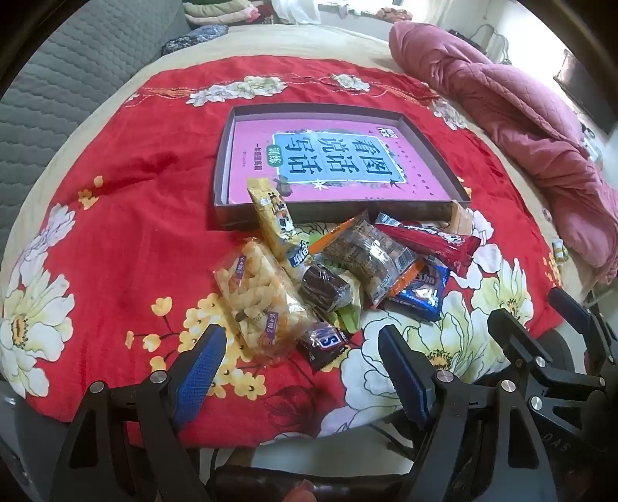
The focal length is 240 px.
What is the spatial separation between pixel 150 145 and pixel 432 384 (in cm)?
40.9

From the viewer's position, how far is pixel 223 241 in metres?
0.21

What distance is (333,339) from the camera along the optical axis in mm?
173

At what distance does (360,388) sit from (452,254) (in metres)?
0.14

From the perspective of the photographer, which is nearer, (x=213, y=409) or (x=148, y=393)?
(x=148, y=393)

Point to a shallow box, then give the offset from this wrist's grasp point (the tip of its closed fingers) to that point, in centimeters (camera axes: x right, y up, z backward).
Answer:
[440, 211], offset (16.5, 9.9, -11.8)

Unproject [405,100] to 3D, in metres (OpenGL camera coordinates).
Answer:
(0.238, 0.382, -0.424)

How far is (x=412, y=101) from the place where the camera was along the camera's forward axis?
17.47 inches

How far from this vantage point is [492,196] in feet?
1.05

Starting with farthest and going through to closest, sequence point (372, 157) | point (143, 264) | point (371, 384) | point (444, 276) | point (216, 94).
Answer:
point (216, 94)
point (372, 157)
point (444, 276)
point (143, 264)
point (371, 384)

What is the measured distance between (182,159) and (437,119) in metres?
0.54

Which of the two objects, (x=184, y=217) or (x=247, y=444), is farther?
(x=184, y=217)

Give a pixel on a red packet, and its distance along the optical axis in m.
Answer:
(429, 239), 0.186 m

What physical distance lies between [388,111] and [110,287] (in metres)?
0.48

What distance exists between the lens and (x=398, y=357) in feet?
0.29

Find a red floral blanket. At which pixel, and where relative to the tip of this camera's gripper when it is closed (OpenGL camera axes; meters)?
[128,201], offset (-0.218, 0.113, -0.098)

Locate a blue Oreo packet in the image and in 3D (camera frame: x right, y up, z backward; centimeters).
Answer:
(423, 294), at (10.6, -2.6, -19.3)

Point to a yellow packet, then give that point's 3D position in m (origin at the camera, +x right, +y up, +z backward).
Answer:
(272, 216), at (-0.024, 0.037, -0.183)

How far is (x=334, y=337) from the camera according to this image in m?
0.17

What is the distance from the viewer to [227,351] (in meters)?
0.16

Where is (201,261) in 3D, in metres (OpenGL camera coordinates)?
(-0.092, 0.003, -0.200)

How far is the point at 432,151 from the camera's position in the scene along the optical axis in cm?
30.0

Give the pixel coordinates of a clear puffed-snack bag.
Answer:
(259,297)
